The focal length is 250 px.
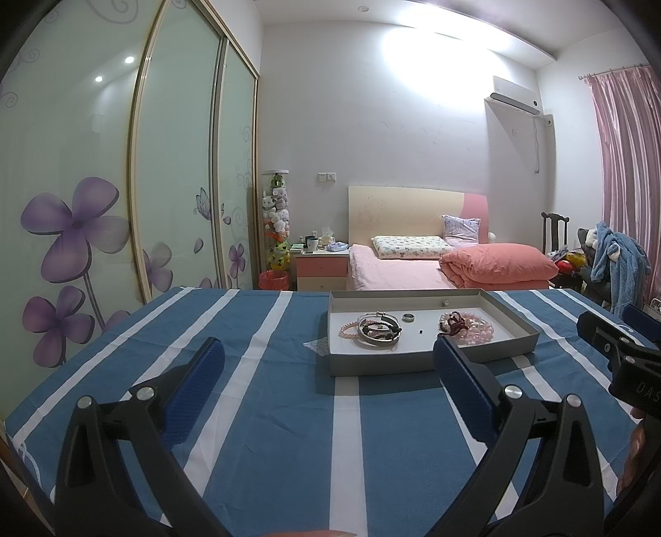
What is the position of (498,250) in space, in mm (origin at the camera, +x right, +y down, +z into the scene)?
(1032, -112, 1311)

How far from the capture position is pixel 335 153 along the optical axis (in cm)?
225.0

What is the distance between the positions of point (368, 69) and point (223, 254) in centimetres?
227.1

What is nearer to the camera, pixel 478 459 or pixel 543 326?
pixel 478 459

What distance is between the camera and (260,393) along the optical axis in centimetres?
26.3

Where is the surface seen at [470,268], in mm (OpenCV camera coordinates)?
(779, -5, 1252)

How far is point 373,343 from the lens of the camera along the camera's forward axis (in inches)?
14.15

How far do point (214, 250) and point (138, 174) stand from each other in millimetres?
860

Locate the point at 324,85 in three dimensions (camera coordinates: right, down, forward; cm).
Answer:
(-4.9, -182.7, 205.0)

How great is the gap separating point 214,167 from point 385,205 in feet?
5.054

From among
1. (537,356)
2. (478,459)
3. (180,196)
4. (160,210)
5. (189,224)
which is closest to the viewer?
(478,459)

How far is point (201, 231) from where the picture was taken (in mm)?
1389

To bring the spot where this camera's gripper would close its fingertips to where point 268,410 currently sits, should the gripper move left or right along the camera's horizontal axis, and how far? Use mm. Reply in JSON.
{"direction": "left", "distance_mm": 66}

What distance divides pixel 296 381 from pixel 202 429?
13.0 cm

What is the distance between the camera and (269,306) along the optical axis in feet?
1.630

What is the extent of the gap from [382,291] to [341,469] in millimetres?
351

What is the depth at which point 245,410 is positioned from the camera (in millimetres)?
233

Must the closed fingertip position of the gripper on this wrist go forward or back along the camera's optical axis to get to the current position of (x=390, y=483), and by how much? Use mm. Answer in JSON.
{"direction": "forward", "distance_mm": 19}

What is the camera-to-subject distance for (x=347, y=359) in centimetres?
28.6

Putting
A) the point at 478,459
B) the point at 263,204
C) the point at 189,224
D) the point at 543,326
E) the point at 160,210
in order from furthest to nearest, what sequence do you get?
1. the point at 263,204
2. the point at 189,224
3. the point at 160,210
4. the point at 543,326
5. the point at 478,459

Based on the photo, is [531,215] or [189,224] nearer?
[189,224]

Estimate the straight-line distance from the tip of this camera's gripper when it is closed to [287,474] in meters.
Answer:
0.147

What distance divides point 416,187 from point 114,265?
2442 mm

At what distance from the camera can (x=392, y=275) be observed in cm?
161.2

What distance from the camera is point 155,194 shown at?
0.913 m

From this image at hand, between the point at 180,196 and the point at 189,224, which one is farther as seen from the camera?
the point at 189,224

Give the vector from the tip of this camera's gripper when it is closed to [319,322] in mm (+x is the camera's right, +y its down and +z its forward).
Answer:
(-18, 58, 303)
